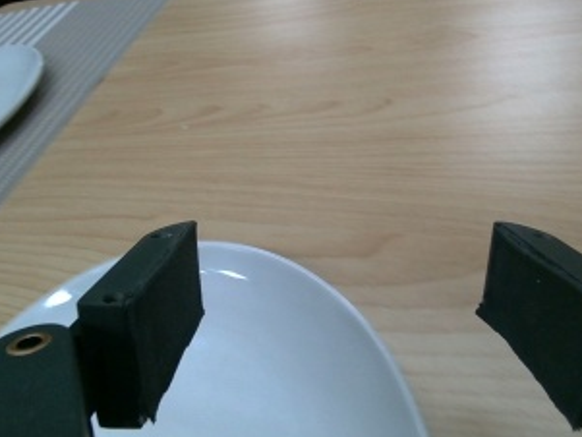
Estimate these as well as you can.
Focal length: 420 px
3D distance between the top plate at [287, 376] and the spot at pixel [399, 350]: 4 centimetres.
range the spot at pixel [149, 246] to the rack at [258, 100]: Not in frame.
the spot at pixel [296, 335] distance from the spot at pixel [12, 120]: 34 centimetres.
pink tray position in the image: Not in frame.
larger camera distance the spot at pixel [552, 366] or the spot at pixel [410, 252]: The spot at pixel [410, 252].
